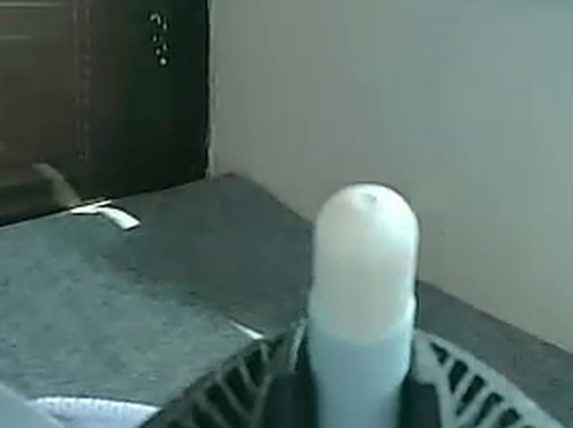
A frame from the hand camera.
Prompt: What's the camera depth reading for the marker @ (364, 281)?
Response: ~10.8 centimeters

Prompt: How far is the marker @ (364, 281) from the spot at pixel (285, 302)?
Response: ~47.6 centimeters

Prompt: the depth at the spot at pixel (38, 283)?
Response: ~59.6 centimeters

Prompt: Looking at this photo, what's the depth of the spot at pixel (141, 172)?
Response: ~74.6 centimeters

Prompt: Which one is more in the foreground, the spot at pixel (441, 286) or the spot at pixel (261, 399)?
Response: The spot at pixel (261, 399)

